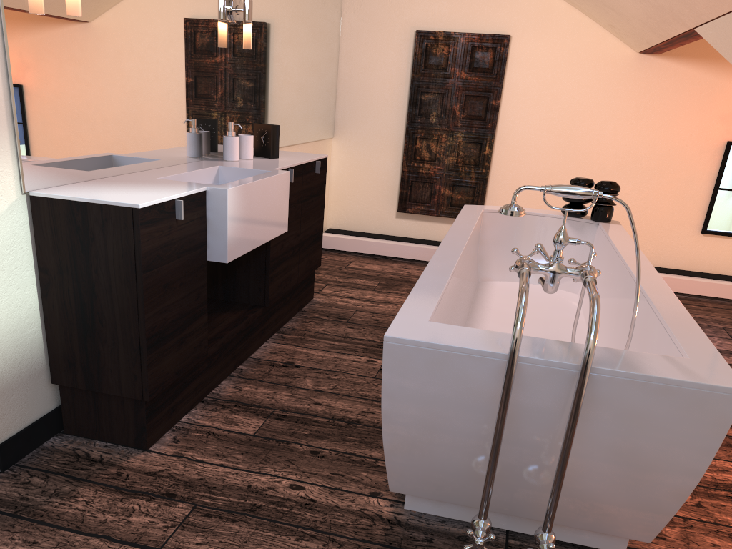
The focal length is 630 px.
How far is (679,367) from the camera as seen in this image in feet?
4.74

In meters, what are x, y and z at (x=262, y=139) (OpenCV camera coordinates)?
(-0.51, -0.79, 3.13)

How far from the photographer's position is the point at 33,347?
203cm

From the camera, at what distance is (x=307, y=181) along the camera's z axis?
3.26 meters

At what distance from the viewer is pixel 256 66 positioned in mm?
3318

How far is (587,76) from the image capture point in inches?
171

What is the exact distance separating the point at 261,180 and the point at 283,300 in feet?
3.07

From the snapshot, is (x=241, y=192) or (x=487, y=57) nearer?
(x=241, y=192)

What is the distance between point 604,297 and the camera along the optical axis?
267cm

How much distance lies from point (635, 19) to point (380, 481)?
286cm

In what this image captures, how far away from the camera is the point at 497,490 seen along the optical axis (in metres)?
1.75

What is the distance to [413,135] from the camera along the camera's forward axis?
4673 millimetres

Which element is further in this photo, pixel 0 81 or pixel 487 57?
pixel 487 57

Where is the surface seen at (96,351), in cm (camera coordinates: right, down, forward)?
(-86, 17, 203)

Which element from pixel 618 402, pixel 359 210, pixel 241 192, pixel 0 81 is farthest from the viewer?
pixel 359 210

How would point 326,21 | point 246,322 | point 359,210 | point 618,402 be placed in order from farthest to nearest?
point 359,210
point 326,21
point 246,322
point 618,402

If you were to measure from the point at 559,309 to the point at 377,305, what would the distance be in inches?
45.3

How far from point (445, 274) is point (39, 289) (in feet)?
4.25

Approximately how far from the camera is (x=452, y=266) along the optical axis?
2.16 m

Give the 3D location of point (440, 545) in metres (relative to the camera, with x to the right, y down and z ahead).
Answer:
(0.22, 0.71, 1.82)

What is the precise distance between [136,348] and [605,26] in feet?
12.1

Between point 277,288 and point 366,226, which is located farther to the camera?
point 366,226

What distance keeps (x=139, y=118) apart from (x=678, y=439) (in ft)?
6.80
